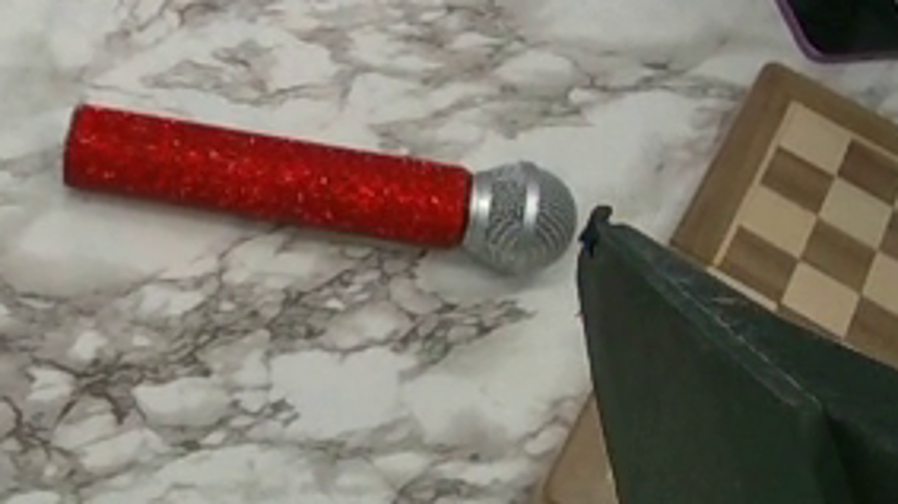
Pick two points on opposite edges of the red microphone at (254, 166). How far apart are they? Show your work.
True size ≈ 23.2 cm
Edge pixels: (67, 130), (575, 229)
Size in pixels = √((575 - 67)² + (229 - 130)²) = 518 px
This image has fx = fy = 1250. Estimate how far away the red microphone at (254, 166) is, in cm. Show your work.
Distance from the camera = focal length · true size / size in pixels = 1250 · 23.2 / 518 = 56.0 cm
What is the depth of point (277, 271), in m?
0.570
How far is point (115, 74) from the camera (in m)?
0.629
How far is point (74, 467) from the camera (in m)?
0.504
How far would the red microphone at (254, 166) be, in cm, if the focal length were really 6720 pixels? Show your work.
Distance from the camera = focal length · true size / size in pixels = 6720 · 23.2 / 518 = 301.0 cm
